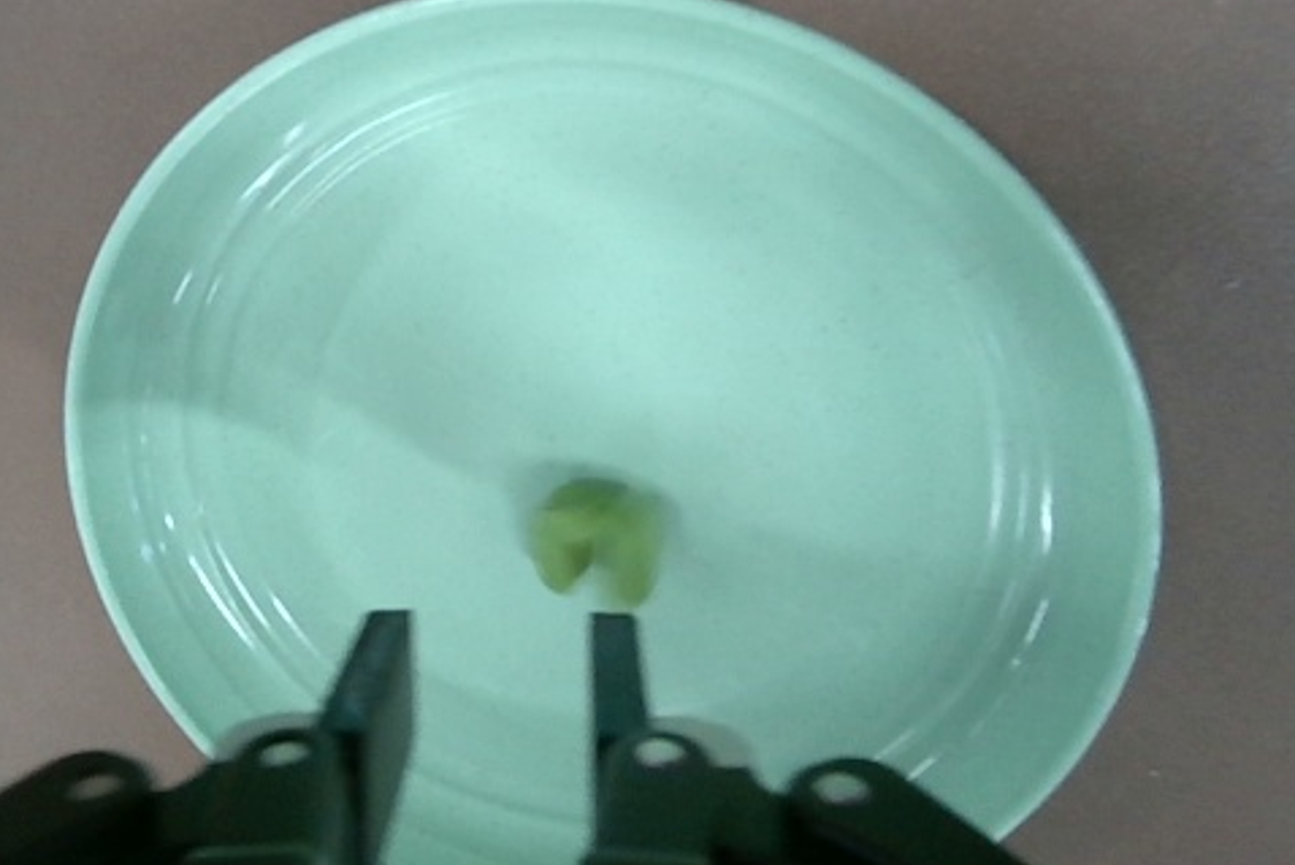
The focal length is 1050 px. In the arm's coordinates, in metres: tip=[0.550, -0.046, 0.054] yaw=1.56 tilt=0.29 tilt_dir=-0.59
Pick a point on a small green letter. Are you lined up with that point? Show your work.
Small green letter: at (597, 535)
Where the gripper would land: (545, 560)
Offset right in the image ≈ 0.010 m
Offset up in the image ≈ 0.007 m
Image right, in the arm's axes = (cos(yaw), sin(yaw)) = (cos(1.56), sin(1.56)) = (0.011, 1.000)
Image up, in the arm's axes = (-sin(yaw), cos(yaw)) = (-1.000, 0.011)
Move = offset right × image right + offset up × image up = 0.010 × (0.011, 1.000) + 0.007 × (-1.000, 0.011) = (-0.007, 0.010) m
Goal = tip + move = (0.550, -0.046) + (-0.007, 0.010) = (0.543, -0.036) m
Distance to move = √((-0.007)² + 0.010²) = 0.012 m
Lined up (within 0.02 m)? 0.012 < 0.02, so yes
